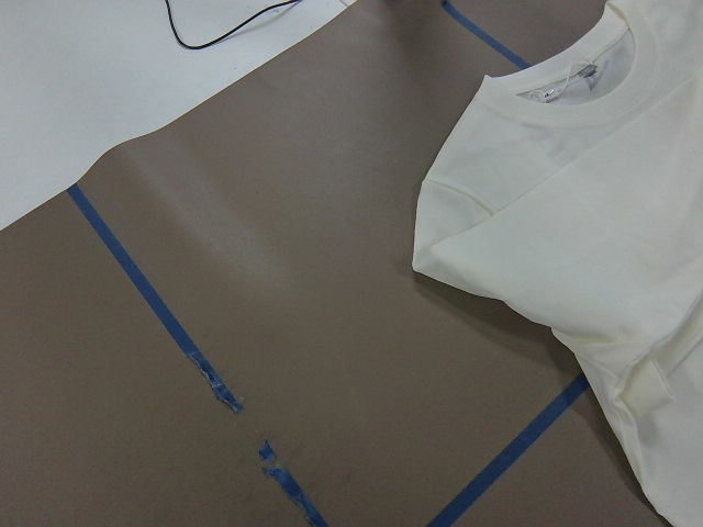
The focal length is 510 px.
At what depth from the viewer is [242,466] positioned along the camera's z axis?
1.141 ft

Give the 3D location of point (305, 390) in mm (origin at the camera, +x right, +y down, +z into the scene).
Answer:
(-33, 89, 368)

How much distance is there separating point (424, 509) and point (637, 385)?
0.17 meters

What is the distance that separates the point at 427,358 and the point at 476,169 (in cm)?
17.3

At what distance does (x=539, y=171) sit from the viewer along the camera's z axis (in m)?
0.44

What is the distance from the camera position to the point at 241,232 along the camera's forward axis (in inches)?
16.71

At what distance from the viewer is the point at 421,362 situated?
373 mm

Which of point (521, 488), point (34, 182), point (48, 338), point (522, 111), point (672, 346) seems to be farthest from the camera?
point (34, 182)

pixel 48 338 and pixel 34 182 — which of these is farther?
pixel 34 182

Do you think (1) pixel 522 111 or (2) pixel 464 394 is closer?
(2) pixel 464 394

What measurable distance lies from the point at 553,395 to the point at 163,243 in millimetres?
323

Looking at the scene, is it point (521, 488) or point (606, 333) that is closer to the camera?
point (521, 488)

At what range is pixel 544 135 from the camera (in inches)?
17.79

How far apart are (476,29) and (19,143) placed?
539 mm

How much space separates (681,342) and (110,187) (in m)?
0.47

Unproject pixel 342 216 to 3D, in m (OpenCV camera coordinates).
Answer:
(-0.008, -0.042, 0.427)

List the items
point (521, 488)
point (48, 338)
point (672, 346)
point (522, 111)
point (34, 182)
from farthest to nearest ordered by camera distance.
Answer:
1. point (34, 182)
2. point (522, 111)
3. point (48, 338)
4. point (672, 346)
5. point (521, 488)

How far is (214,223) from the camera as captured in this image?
42.9 centimetres

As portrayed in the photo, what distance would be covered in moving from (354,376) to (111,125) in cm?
45.3

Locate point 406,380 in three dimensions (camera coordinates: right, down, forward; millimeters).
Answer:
(39, 82, 368)

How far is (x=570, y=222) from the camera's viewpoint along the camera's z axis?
41.2 centimetres

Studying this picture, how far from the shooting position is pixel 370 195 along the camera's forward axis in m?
0.43

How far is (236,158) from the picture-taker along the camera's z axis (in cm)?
45.6
